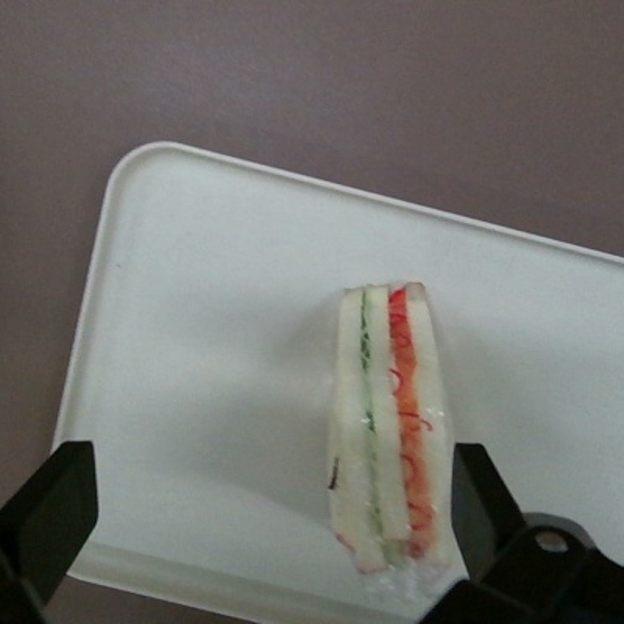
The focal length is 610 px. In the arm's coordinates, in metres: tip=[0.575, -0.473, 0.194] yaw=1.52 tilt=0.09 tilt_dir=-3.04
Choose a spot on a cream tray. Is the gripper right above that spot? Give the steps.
Cream tray: at (212, 328)
Going straight down, the gripper lands at: (306, 323)
Gap right in the picture ≈ -0.055 m
Gap up in the picture ≈ -0.002 m
Picture right, in the arm's axes = (cos(yaw), sin(yaw)) = (cos(1.52), sin(1.52)) = (0.051, 0.999)
Picture up, in the arm's axes = (-sin(yaw), cos(yaw)) = (-0.999, 0.051)
Move = gap right * picture right + gap up * picture up = -0.055 * (0.051, 0.999) + (-0.002) * (-0.999, 0.051) = (-0.001, -0.055) m
Target = tip + move = (0.575, -0.473) + (-0.001, -0.055) = (0.574, -0.528) m
Distance to move = sqrt((-0.001)^2 + (-0.055)^2) = 0.055 m
Lined up (within 0.02 m)? 0.055 >= 0.02, so no
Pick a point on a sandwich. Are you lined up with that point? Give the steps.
Sandwich: at (389, 426)
Going straight down, the gripper lands at: (306, 323)
Gap right in the picture ≈ 0.041 m
Gap up in the picture ≈ -0.036 m
Picture right, in the arm's axes = (cos(yaw), sin(yaw)) = (cos(1.52), sin(1.52)) = (0.051, 0.999)
Picture up, in the arm's axes = (-sin(yaw), cos(yaw)) = (-0.999, 0.051)
Move = gap right * picture right + gap up * picture up = 0.041 * (0.051, 0.999) + (-0.036) * (-0.999, 0.051) = (0.038, 0.039) m
Target = tip + move = (0.575, -0.473) + (0.038, 0.039) = (0.613, -0.434) m
Distance to move = sqrt(0.038^2 + 0.039^2) = 0.054 m
Lined up (within 0.02 m)? 0.054 >= 0.02, so no
